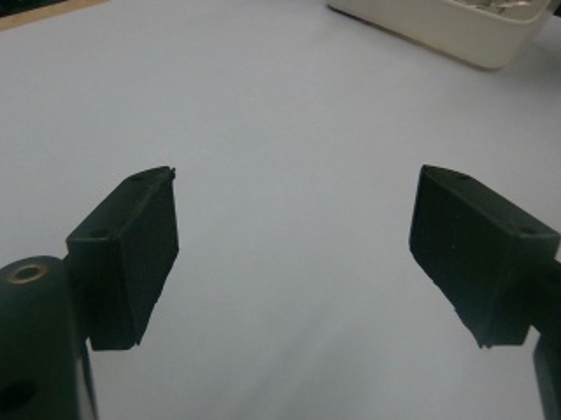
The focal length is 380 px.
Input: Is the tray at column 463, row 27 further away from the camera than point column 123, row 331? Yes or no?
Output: Yes.
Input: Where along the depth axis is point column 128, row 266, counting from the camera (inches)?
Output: 3.0 inches.
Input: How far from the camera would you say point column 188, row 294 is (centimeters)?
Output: 18.5 centimeters.
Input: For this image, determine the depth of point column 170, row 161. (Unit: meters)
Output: 0.247 meters.
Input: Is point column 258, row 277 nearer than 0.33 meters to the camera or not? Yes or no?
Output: Yes.
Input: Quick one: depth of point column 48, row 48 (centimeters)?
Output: 32.8 centimeters.
